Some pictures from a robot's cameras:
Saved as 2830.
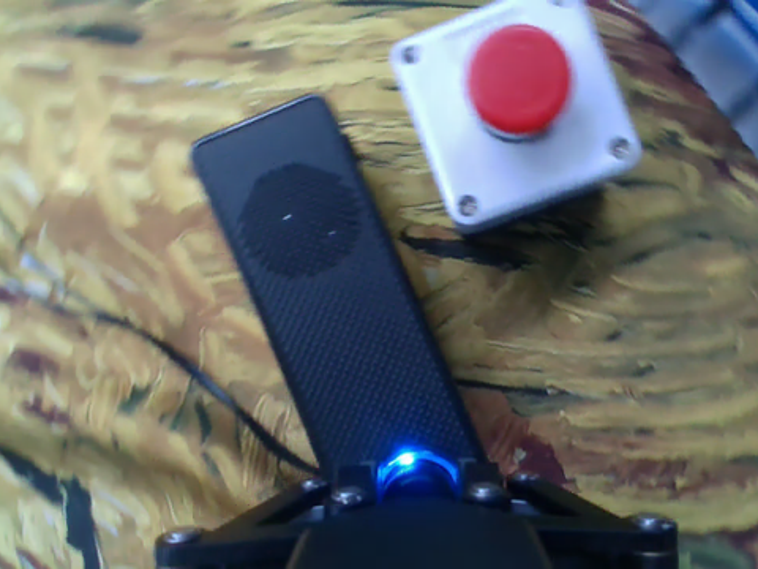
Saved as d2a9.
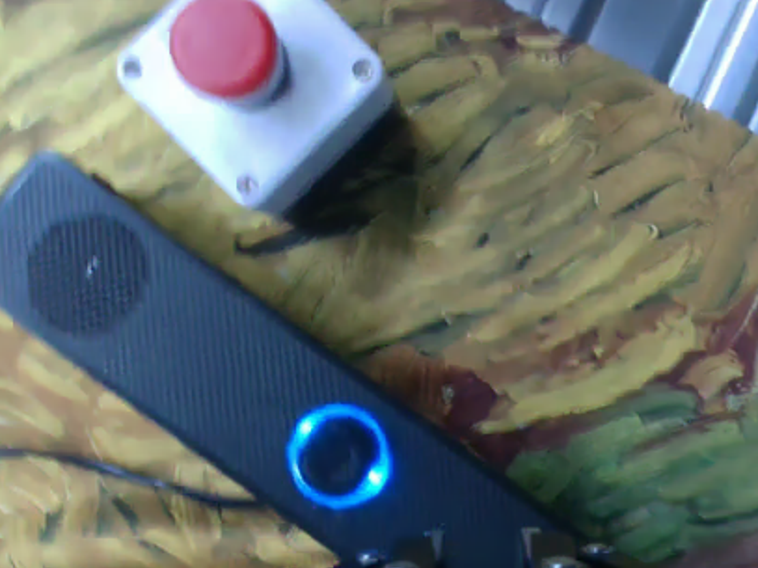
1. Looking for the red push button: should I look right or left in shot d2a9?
left
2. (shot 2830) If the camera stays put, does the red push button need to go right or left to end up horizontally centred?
left
